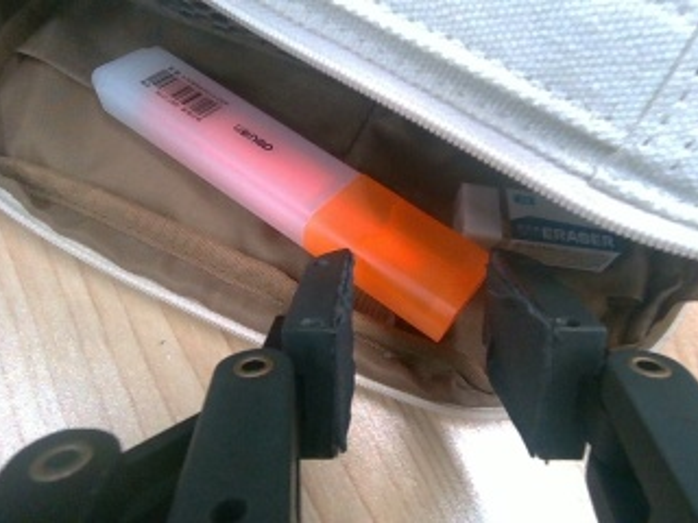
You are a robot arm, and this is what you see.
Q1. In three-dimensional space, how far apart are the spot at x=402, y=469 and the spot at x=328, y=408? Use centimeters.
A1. ~5.8 cm

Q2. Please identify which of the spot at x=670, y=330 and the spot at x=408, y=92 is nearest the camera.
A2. The spot at x=408, y=92 is closest.

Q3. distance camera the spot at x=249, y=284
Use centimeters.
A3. Depth: 12.9 cm.

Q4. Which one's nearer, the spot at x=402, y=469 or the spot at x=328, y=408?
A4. The spot at x=328, y=408 sits closer.

